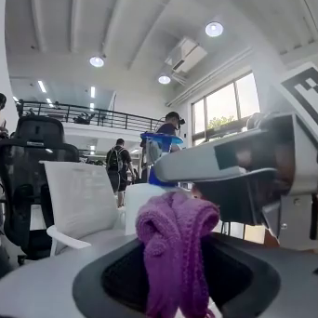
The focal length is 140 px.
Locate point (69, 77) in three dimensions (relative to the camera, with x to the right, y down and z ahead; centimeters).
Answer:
(-385.2, -347.3, 509.1)

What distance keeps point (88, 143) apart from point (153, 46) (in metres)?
4.78

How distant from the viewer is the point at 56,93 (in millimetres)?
5276

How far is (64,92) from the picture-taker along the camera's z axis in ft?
17.76

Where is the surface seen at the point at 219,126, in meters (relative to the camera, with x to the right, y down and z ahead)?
(2.328, -1.296, 5.068)

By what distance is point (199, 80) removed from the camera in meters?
5.09

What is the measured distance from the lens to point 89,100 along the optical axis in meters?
6.01

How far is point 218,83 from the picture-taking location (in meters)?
4.95

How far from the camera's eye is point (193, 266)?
7.1 cm

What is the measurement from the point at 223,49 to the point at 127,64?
403.7 cm

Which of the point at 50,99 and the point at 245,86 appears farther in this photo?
the point at 50,99

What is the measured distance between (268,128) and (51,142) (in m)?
0.95

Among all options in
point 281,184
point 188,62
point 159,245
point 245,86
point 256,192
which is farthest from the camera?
point 188,62

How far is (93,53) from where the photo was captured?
4.99 m

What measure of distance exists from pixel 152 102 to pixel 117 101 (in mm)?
1668

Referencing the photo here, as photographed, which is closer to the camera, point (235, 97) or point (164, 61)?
point (235, 97)

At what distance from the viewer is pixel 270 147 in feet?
0.30
